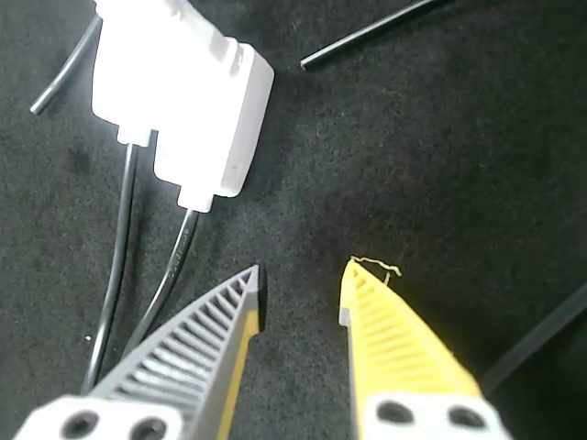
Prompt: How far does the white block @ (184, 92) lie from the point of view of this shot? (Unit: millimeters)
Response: 138 millimeters

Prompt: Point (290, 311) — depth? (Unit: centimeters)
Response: 14 centimeters

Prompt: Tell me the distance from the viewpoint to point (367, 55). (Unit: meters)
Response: 0.14 meters

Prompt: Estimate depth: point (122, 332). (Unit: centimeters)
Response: 17 centimeters

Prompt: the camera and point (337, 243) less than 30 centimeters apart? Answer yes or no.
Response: Yes

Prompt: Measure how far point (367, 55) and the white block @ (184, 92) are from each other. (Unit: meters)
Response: 0.06 meters

